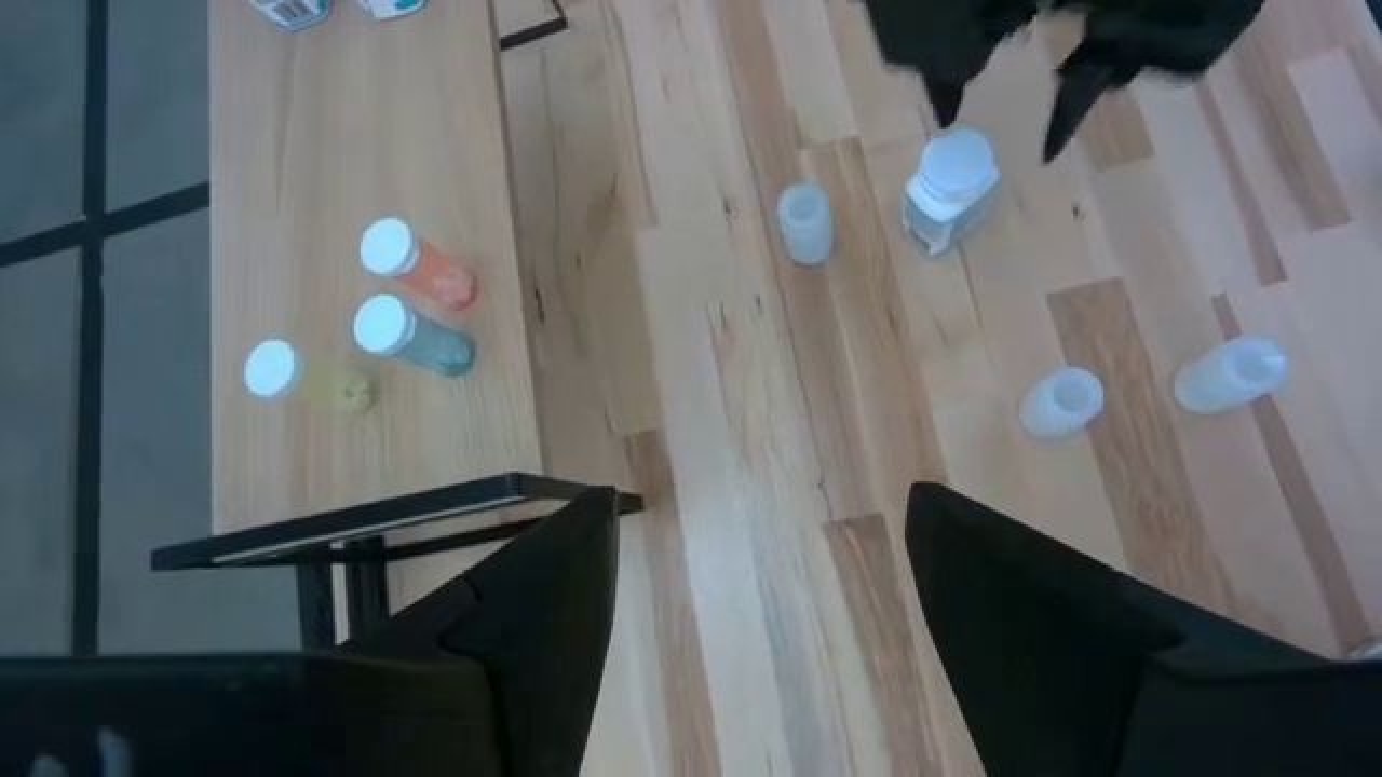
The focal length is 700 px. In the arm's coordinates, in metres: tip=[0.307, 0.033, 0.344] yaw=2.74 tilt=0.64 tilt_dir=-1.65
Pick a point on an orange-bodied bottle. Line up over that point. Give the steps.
Orange-bodied bottle: pixel (400, 257)
Spot straight below the gripper: (845, 561)
Gap right in the picture ≈ -0.182 m
Gap up in the picture ≈ 0.132 m
Picture right, in the arm's axes = (cos(yaw), sin(yaw)) = (cos(2.74), sin(2.74)) = (-0.920, 0.391)
Picture up, in the arm's axes = (-sin(yaw), cos(yaw)) = (-0.391, -0.920)
Move = gap right × picture right + gap up × picture up = -0.182 × (-0.920, 0.391) + 0.132 × (-0.391, -0.920) = (0.116, -0.193) m
Target = tip + move = (0.307, 0.033) + (0.116, -0.193) = (0.423, -0.160) m
Length of the move = √(0.116² + (-0.193)²) = 0.225 m
Lined up before the move (within 0.02 m)? 0.225 ≥ 0.02, so no
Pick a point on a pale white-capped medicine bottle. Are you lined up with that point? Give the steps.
Pale white-capped medicine bottle: pixel (396, 333)
Spot straight below the gripper: (845, 561)
Gap right in the picture ≈ -0.182 m
Gap up in the picture ≈ 0.096 m
Picture right, in the arm's axes = (cos(yaw), sin(yaw)) = (cos(2.74), sin(2.74)) = (-0.920, 0.391)
Picture up, in the arm's axes = (-sin(yaw), cos(yaw)) = (-0.391, -0.920)
Move = gap right × picture right + gap up × picture up = -0.182 × (-0.920, 0.391) + 0.096 × (-0.391, -0.920) = (0.130, -0.159) m
Target = tip + move = (0.307, 0.033) + (0.130, -0.159) = (0.437, -0.126) m
Length of the move = √(0.130² + (-0.159)²) = 0.205 m
Lined up (within 0.02 m)? 0.205 ≥ 0.02, so no
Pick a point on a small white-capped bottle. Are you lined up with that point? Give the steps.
Small white-capped bottle: pixel (953, 184)
Spot straight below the gripper: (845, 561)
Gap right in the picture ≈ 0.075 m
Gap up in the picture ≈ 0.205 m
Picture right, in the arm's axes = (cos(yaw), sin(yaw)) = (cos(2.74), sin(2.74)) = (-0.920, 0.391)
Picture up, in the arm's axes = (-sin(yaw), cos(yaw)) = (-0.391, -0.920)
Move = gap right × picture right + gap up × picture up = 0.075 × (-0.920, 0.391) + 0.205 × (-0.391, -0.920) = (-0.149, -0.159) m
Target = tip + move = (0.307, 0.033) + (-0.149, -0.159) = (0.158, -0.126) m
Length of the move = √((-0.149)² + (-0.159)²) = 0.218 m
Lined up (within 0.02 m)? 0.218 ≥ 0.02, so no
